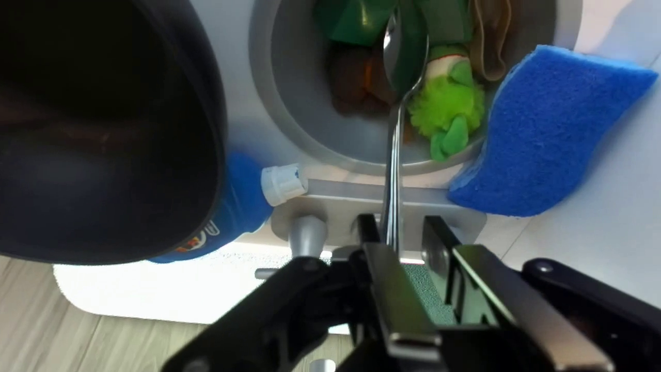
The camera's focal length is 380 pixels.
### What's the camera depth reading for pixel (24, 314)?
Relative to the camera, pixel (24, 314) sits at a depth of 67.5 centimetres.

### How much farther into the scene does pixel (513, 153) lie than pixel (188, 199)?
The depth offset of pixel (513, 153) relative to pixel (188, 199) is 5.5 centimetres.

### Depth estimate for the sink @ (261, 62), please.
The camera depth at the sink @ (261, 62) is 20.5 centimetres.

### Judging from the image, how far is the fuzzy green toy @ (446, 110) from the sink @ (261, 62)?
As the crow flies, the fuzzy green toy @ (446, 110) to the sink @ (261, 62) is 11.3 centimetres.

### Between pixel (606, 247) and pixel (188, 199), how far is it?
The vector from pixel (188, 199) to pixel (606, 247) has a length of 23.4 centimetres.

